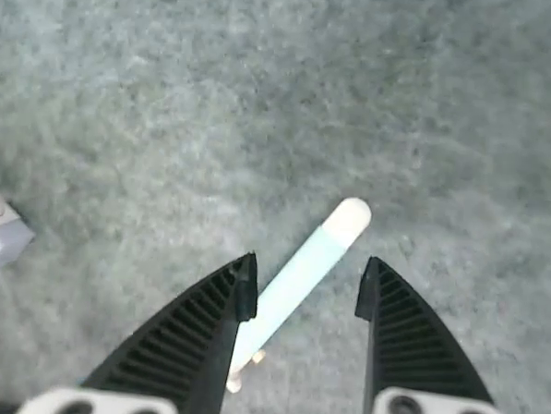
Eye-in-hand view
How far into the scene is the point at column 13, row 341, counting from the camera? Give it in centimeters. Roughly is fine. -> 18 centimeters.
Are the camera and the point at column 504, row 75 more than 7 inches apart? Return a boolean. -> False
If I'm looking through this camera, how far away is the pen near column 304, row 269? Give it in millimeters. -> 140 millimeters.
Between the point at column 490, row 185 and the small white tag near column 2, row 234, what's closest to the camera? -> The point at column 490, row 185.
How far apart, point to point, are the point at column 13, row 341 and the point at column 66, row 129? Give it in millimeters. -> 96 millimeters.
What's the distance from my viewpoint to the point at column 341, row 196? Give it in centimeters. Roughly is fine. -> 14 centimeters.
